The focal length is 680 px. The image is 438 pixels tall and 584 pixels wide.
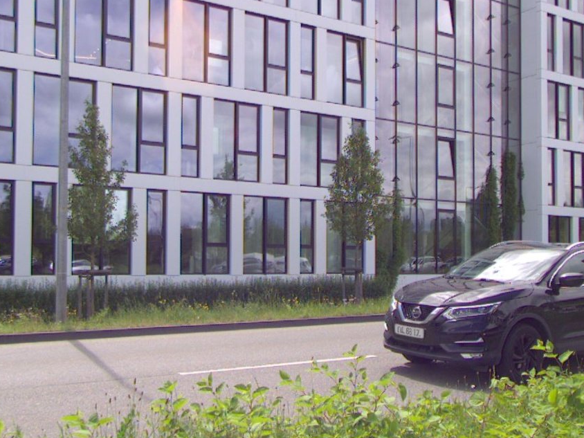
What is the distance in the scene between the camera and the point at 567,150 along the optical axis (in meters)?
39.0

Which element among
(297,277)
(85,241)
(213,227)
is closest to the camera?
(85,241)

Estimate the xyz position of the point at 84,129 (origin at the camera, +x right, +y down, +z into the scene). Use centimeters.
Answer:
(-578, -239, 1864)

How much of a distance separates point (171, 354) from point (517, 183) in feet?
107

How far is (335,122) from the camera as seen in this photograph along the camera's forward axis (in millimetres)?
29911

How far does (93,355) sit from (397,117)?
26.2 meters

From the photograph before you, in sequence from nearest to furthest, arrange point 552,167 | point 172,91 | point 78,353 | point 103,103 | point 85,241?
point 78,353 < point 85,241 < point 103,103 < point 172,91 < point 552,167

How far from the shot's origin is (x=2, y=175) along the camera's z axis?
2163 centimetres

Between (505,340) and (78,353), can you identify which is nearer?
(505,340)

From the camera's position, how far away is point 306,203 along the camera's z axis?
1141 inches

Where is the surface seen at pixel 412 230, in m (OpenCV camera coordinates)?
(5.81, 0.53, 33.52)

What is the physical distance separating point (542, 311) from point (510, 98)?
3297 cm

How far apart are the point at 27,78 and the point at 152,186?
215 inches

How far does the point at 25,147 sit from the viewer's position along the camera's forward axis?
72.1 feet

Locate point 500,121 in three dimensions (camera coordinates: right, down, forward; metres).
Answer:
(11.67, -5.25, 39.28)

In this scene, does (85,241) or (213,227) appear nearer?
(85,241)

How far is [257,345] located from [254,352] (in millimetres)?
535

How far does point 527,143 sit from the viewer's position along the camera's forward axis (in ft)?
124

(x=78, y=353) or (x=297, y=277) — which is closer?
(x=78, y=353)

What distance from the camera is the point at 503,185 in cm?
3739

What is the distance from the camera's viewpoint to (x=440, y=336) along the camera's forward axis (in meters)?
8.53

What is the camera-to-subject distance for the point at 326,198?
23.9m

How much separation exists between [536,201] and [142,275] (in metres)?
22.7
